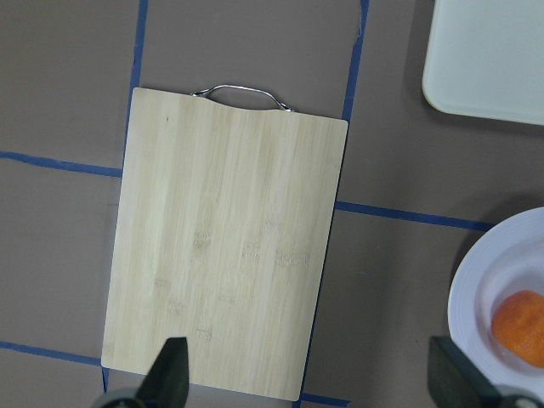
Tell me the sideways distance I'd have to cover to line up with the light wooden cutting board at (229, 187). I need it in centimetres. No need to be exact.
Left by 7 cm
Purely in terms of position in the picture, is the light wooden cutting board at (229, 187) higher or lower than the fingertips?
Higher
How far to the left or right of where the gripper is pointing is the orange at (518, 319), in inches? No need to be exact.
Right by 10 in
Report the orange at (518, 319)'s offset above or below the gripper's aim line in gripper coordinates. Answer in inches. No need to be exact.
Down by 4 in
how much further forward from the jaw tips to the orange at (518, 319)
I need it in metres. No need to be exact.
~0.25 m
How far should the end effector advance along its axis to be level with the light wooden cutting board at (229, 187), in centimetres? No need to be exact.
~30 cm
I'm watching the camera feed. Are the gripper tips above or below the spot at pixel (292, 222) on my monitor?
Below
